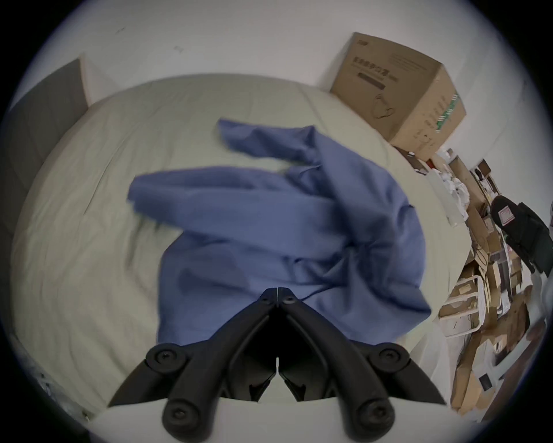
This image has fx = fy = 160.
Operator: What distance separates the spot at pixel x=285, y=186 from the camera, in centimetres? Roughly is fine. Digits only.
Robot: 23
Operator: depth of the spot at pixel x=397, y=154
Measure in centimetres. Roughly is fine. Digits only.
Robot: 52
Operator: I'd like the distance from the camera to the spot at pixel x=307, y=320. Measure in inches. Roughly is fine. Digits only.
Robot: 3
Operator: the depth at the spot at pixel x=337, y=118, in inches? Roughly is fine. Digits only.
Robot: 19
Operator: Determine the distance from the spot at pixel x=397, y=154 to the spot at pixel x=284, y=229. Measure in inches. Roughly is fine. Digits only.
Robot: 26
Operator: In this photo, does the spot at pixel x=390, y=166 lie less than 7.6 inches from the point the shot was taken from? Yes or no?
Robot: no
